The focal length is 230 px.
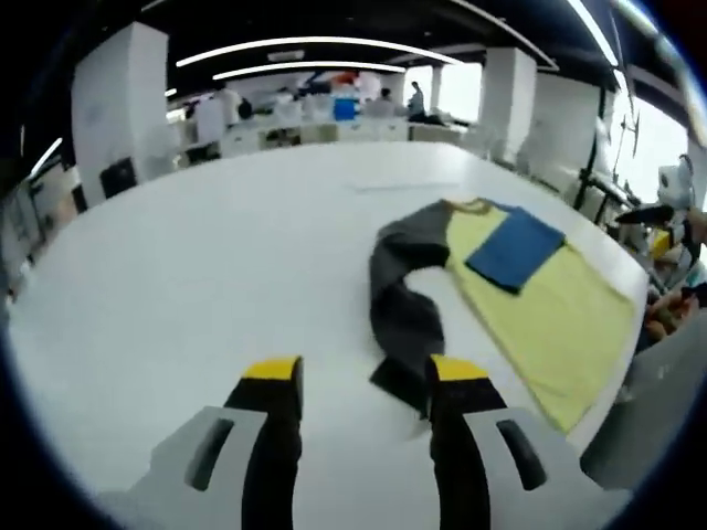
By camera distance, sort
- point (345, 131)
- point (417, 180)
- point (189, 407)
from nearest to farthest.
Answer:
point (189, 407) → point (417, 180) → point (345, 131)

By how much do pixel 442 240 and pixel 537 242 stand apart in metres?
0.202

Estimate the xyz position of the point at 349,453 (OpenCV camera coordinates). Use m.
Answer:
(-0.009, 0.135, 0.123)

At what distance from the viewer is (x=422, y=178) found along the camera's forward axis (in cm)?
57.9

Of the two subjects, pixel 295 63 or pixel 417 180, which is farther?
pixel 295 63

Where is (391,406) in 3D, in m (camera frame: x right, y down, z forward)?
(0.022, 0.112, 0.154)

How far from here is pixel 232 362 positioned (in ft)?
0.568

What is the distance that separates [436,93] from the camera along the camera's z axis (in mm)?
4784

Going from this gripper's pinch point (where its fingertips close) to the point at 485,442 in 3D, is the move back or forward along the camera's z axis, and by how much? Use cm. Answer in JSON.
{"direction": "back", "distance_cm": 7.8}

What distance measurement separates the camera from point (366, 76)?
512.5cm

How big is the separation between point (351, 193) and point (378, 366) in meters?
0.370

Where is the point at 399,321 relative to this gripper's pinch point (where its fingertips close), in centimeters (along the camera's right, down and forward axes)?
(3.4, 0.2, 6.8)

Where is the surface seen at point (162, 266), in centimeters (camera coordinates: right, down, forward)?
(-31.2, 1.0, 26.8)

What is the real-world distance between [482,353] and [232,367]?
0.229 m

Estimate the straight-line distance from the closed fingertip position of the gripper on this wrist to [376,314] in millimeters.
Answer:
72

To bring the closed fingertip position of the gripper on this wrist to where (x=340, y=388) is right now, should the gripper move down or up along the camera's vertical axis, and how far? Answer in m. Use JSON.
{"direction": "down", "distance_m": 0.051}

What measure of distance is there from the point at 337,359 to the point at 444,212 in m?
0.333

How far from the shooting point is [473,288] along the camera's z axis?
0.254 metres

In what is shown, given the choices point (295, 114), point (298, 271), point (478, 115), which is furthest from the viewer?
point (478, 115)

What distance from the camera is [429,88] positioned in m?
4.880

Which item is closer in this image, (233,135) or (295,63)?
(233,135)

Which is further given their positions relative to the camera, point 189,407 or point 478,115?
point 478,115

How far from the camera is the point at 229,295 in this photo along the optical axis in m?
0.237

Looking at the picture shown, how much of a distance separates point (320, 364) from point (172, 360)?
0.512 feet

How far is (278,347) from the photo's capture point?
192mm

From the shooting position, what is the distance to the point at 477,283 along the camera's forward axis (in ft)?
0.859

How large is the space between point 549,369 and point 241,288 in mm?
351
